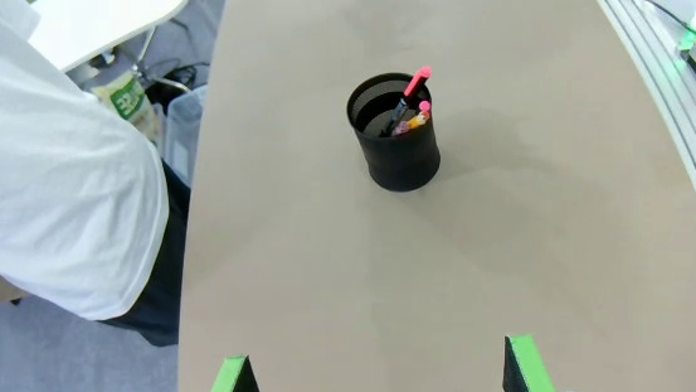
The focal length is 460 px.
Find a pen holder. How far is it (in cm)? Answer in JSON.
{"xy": [403, 161], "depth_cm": 44.3}
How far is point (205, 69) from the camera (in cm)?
213.5
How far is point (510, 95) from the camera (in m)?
0.520
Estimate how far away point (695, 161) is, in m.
0.570
